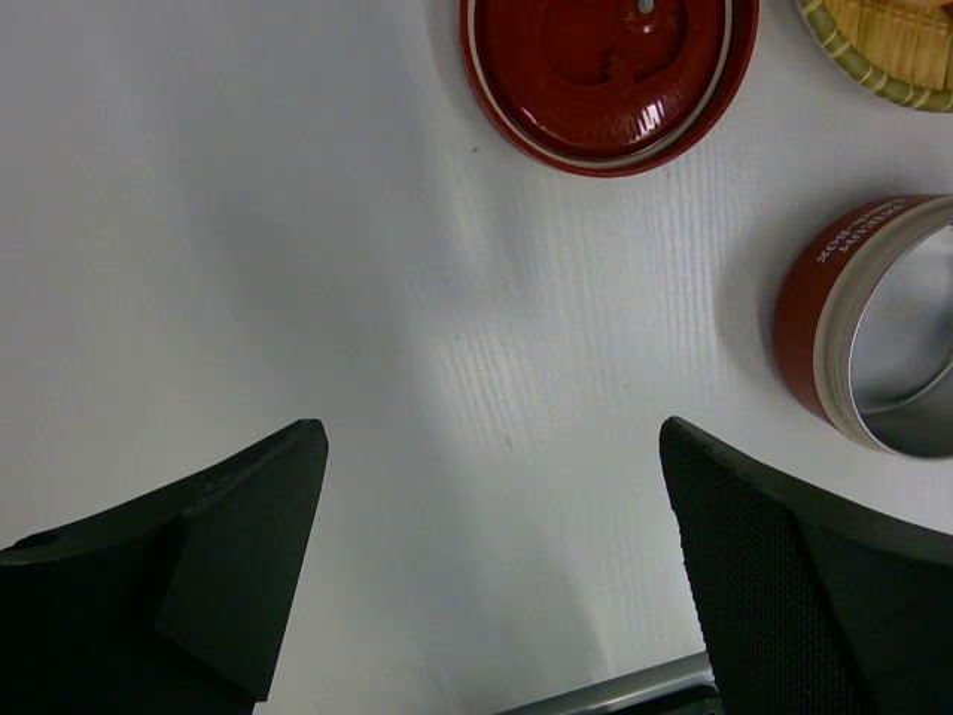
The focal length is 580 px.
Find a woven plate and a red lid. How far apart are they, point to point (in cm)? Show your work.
Woven plate: at (888, 43), depth ≈ 23.6 cm
Red lid: at (603, 88), depth ≈ 23.5 cm
Offset in the image plane ≈ 11.9 cm
Depth offset = 23.6 − 23.5 = 0.1 cm
Total distance = √(offset in the image plane² + depth offset²) = √(11.9² + 0.1²) = 11.9 cm
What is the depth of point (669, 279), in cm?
27.0
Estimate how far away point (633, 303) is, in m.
0.272
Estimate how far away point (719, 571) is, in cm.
11.1
